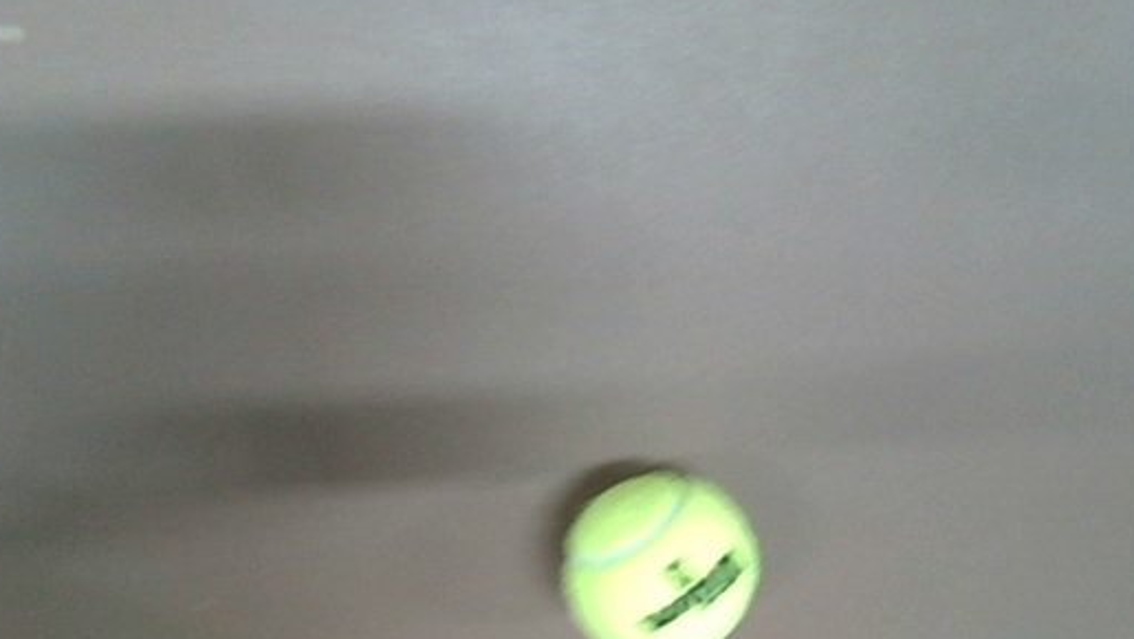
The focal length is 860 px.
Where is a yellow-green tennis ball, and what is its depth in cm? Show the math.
Pixel: (659, 573)
Edge pixels: (577, 624), (742, 514)
Span in the image = sqrt((742 - 577)^2 + (624 - 514)^2) = 198 px
Physical span: about 7.1 cm
Depth = focal length * physical span / span in the image = 860 * 7.1 / 198 = 30.8 cm
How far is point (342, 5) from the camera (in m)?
0.272
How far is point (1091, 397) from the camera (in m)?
0.351
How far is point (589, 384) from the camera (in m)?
0.323
